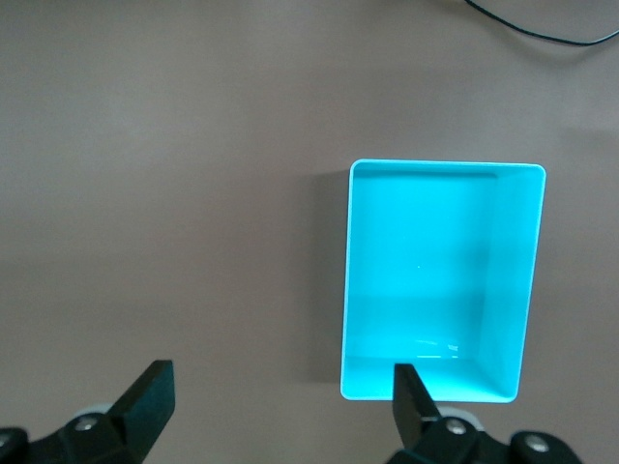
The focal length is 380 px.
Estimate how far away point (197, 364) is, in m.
0.606
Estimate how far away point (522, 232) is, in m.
0.502
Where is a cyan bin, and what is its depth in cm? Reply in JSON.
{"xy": [439, 280], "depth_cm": 58.3}
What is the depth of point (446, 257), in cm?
57.7
